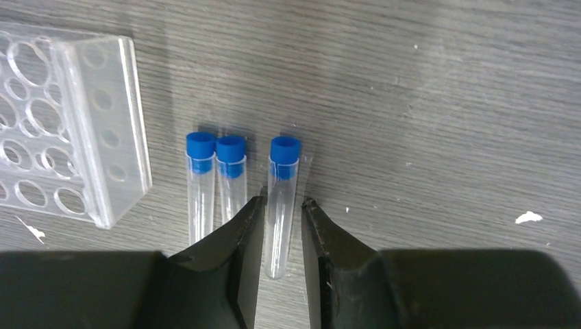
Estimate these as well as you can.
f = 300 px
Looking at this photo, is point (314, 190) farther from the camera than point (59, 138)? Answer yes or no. Yes
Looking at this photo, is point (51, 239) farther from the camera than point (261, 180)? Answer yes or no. Yes
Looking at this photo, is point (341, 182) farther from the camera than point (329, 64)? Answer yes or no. Yes
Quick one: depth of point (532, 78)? 110 mm
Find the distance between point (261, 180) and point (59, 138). 84 mm
